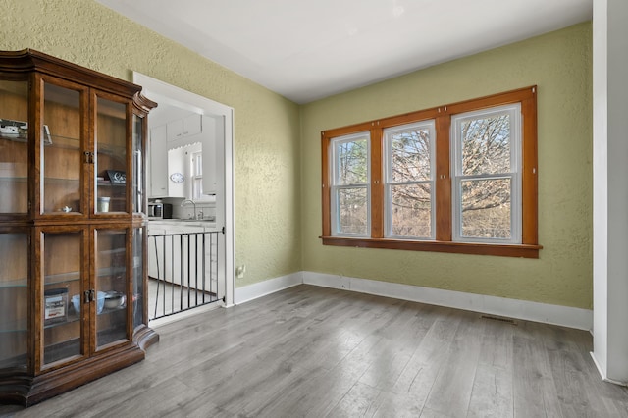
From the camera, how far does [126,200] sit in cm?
211

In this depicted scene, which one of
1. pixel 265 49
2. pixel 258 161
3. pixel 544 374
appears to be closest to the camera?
pixel 544 374

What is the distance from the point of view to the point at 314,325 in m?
2.73

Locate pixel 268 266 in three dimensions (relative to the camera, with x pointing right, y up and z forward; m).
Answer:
(-0.62, -0.78, 3.86)

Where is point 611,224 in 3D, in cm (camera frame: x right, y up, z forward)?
(186, -10, 179)

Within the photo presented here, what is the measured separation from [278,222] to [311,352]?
2.12 m

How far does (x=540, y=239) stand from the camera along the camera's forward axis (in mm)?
2758

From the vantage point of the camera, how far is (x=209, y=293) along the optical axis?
149 inches

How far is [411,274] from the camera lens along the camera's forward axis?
3.47 m

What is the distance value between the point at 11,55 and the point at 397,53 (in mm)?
3068

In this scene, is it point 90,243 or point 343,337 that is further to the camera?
point 343,337

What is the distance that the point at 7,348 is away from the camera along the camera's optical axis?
1.70 meters

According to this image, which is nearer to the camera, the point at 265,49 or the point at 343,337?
the point at 343,337

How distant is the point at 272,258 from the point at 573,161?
3.41m

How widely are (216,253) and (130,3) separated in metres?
2.50

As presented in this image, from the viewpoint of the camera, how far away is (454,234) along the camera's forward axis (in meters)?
3.23

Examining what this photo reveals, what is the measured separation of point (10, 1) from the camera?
188cm

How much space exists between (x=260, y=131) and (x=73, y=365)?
2.92 meters

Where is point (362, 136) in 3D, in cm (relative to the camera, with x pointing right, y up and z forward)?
(67, 100, 395)

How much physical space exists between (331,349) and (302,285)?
2.09 meters

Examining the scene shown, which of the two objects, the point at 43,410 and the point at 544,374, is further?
the point at 544,374

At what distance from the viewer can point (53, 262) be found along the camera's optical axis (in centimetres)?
181

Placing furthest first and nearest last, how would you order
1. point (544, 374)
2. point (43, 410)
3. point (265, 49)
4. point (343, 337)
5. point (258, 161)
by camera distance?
point (258, 161) → point (265, 49) → point (343, 337) → point (544, 374) → point (43, 410)
